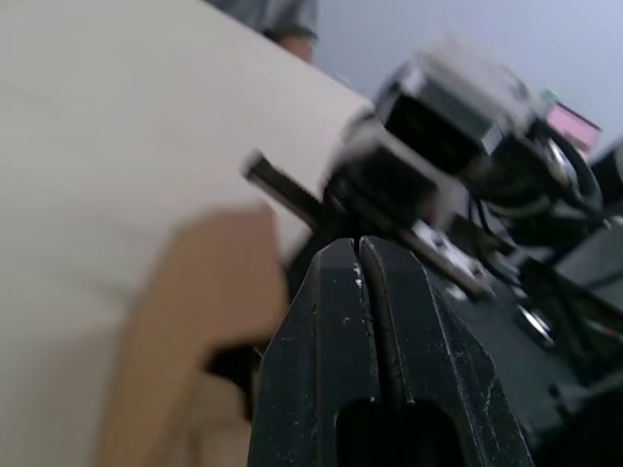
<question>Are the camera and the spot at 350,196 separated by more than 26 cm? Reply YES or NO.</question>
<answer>NO.</answer>
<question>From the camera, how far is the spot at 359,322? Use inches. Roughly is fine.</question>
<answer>Approximately 3 in.</answer>
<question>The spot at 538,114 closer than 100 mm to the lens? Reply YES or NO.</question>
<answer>NO.</answer>
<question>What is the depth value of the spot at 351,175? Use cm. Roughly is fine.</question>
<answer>Approximately 19 cm.</answer>
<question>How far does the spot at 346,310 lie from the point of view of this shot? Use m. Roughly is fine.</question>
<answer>Approximately 0.07 m.</answer>
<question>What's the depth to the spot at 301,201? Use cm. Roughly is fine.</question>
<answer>Approximately 21 cm.</answer>
